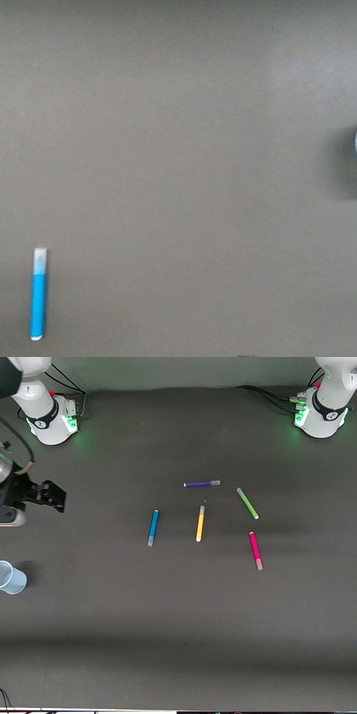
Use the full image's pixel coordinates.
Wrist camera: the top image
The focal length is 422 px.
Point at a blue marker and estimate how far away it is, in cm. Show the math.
Pixel: (39, 293)
Edges: (37, 340), (39, 249)
Size in the image = sqrt((39 - 37)^2 + (340 - 249)^2) = 91 px
Physical size ≈ 13.2 cm
Depth = focal length * physical size / size in the image = 422 * 13.2 / 91 = 61.2 cm
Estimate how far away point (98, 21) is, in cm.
51.8
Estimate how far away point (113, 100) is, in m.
0.534
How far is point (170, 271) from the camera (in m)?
0.571
